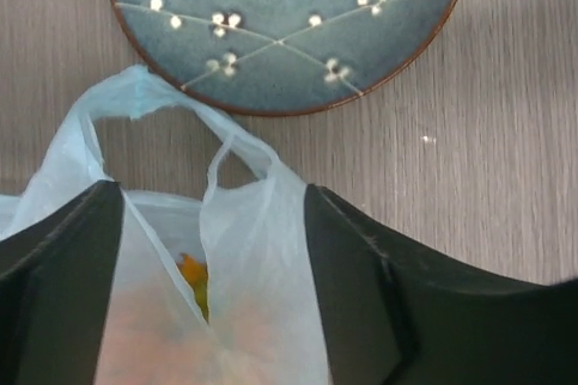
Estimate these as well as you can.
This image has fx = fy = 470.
Operator: 2 cm forward along the gripper axis — would that still leave it short of the point at (192,272)? (yes/no)
Robot: yes
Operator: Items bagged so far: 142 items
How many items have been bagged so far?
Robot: So far, 142 items have been bagged.
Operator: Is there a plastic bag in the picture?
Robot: Yes, a pale one
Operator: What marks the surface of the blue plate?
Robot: White dots and crossing pale lines
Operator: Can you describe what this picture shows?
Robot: A dark gripper is positioned around a pale, translucent plastic bag with something orange and yellow-green inside, next to a blue patterned plate on a grey wood-grain surface.
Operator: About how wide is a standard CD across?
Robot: A standard CD is about 12 centimetres across.
